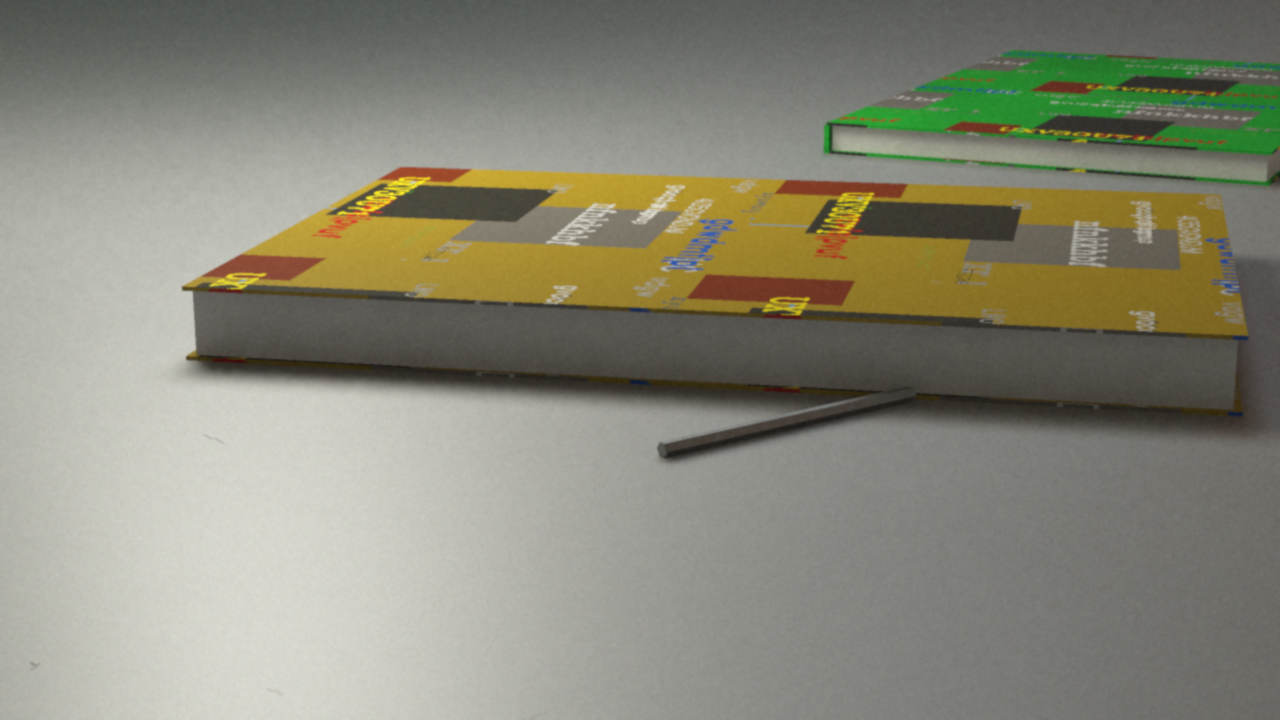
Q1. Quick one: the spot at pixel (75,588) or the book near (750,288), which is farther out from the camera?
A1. the book near (750,288)

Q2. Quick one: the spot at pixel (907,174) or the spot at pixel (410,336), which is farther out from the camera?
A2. the spot at pixel (907,174)

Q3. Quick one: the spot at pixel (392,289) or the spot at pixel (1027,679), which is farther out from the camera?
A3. the spot at pixel (392,289)

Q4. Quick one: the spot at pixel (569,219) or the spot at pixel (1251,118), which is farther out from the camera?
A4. the spot at pixel (1251,118)

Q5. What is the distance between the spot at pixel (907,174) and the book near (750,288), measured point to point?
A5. 257 mm

